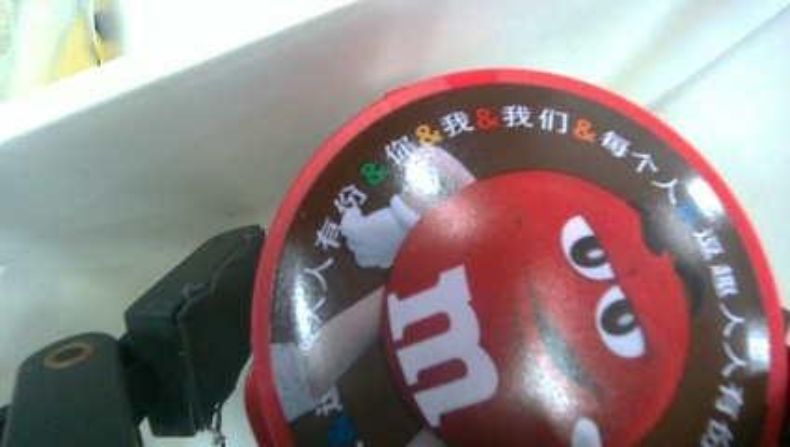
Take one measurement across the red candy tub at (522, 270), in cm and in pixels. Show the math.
Physical size: about 5.9 cm
Edge pixels: (262, 256), (765, 259)
Apparent size = sqrt((765 - 262)^2 + (259 - 256)^2) = 503 px
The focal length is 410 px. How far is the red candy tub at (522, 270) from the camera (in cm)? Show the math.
Distance = focal length * physical size / apparent size = 410 * 5.9 / 503 = 4.8 cm
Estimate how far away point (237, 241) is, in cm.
6.7
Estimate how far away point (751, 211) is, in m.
0.113
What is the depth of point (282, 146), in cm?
7.2
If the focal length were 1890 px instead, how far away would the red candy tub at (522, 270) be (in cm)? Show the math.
Distance = focal length * physical size / apparent size = 1890 * 5.9 / 503 = 22.2 cm
